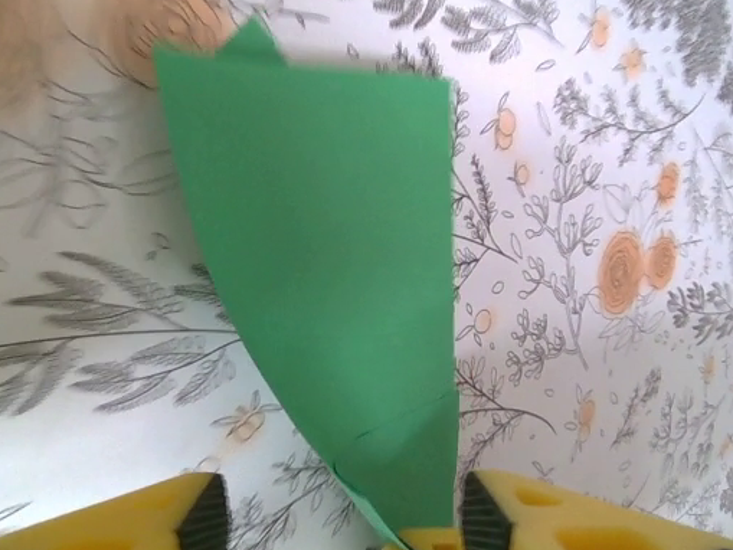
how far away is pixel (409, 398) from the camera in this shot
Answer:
about 18.1cm
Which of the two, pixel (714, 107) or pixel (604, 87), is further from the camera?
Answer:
pixel (714, 107)
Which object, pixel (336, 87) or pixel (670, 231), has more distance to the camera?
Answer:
pixel (670, 231)
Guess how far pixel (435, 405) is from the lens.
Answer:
about 19.0cm
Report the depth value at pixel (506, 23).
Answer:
about 19.1cm
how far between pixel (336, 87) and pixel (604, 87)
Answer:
about 13.8cm
